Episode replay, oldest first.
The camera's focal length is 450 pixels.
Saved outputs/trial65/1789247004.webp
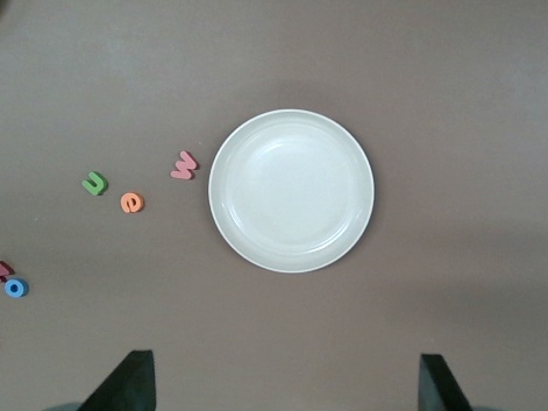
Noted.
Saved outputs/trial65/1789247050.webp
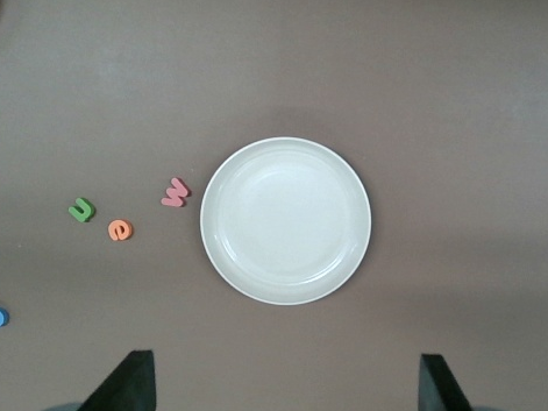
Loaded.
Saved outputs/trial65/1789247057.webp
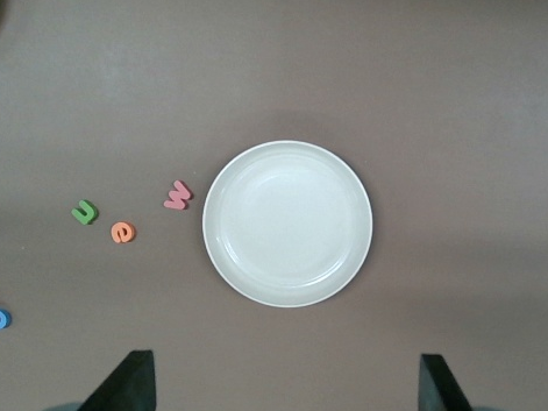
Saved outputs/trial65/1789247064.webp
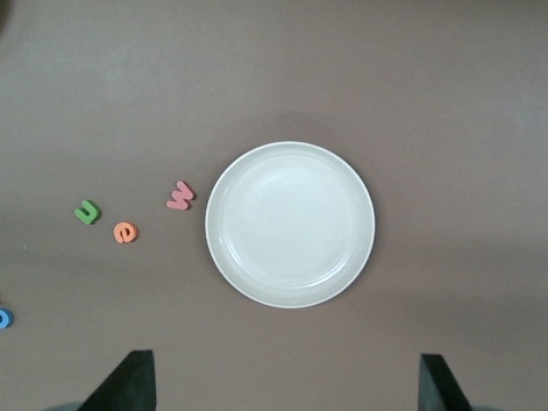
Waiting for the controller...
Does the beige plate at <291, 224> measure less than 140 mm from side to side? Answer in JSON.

{"estimate": false}

